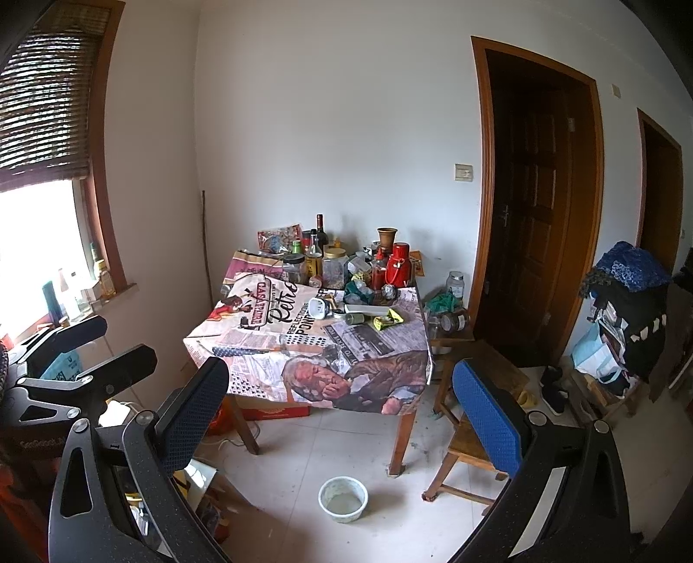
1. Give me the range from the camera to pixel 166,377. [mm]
1087 mm
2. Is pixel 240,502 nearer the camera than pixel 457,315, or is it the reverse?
pixel 240,502
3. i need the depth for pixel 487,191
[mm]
1061 mm
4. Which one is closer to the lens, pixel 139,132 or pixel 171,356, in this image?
pixel 139,132
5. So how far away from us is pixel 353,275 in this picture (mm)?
1143 mm
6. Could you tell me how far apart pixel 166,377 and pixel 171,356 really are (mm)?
115 mm
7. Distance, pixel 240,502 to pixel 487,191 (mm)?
1747 mm
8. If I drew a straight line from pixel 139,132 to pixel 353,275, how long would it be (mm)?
1197 mm
